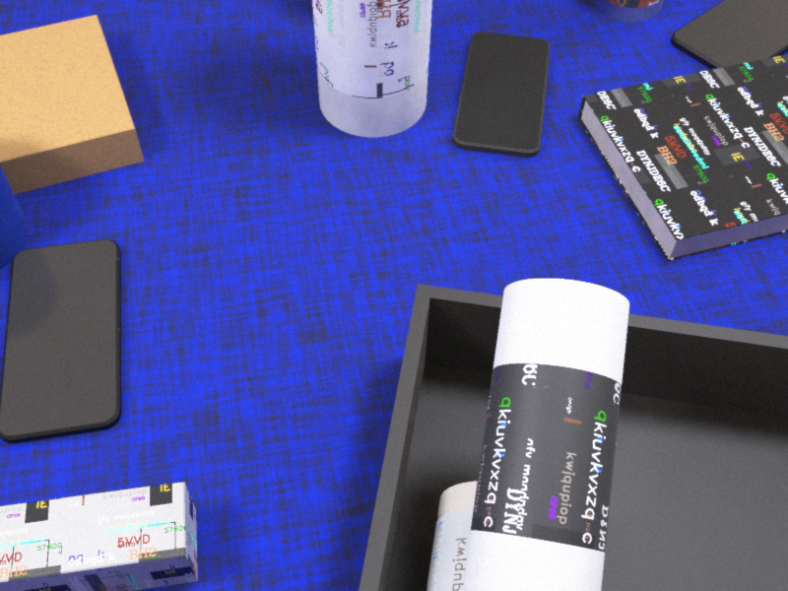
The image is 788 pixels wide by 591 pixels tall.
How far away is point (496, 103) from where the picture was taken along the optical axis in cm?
72.6

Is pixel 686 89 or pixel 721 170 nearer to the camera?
pixel 721 170

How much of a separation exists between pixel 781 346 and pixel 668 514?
11.7cm

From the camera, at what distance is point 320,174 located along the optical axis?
687 millimetres

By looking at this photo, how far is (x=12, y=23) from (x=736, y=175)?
62.3 centimetres

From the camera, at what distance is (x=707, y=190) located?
64.9 centimetres

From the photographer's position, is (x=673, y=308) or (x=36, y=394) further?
(x=673, y=308)

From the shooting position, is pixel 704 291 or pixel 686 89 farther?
pixel 686 89

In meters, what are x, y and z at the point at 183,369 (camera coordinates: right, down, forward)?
(-0.136, 0.048, 0.580)

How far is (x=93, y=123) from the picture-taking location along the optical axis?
0.666 metres

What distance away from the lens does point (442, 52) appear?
2.547ft

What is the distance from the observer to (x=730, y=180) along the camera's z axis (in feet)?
2.151

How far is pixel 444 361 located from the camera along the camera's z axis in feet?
1.892

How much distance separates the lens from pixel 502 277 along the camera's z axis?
2.066 feet

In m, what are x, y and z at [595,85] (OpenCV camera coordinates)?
(0.170, -0.177, 0.754)

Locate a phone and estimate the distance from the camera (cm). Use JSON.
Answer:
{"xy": [502, 95], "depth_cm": 73.2}

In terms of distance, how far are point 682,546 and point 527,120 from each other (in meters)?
0.353

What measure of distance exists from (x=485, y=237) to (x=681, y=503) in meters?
0.230
